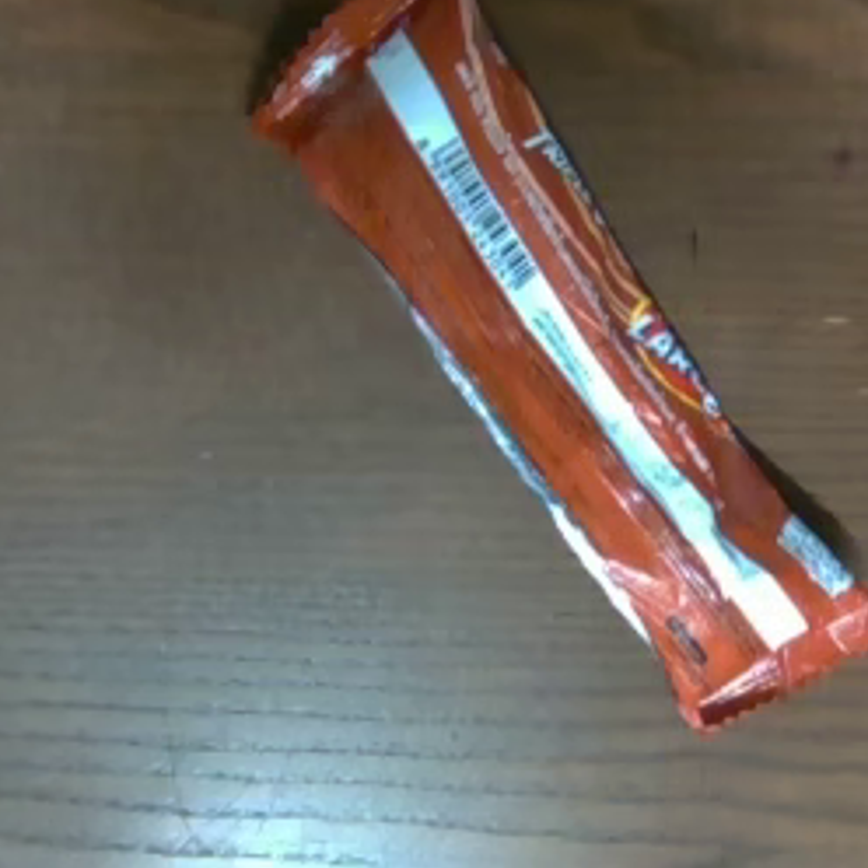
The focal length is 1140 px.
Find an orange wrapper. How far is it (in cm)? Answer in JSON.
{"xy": [404, 113], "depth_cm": 23.0}
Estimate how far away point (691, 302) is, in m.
0.253
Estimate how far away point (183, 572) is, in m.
0.252
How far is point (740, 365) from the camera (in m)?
0.257
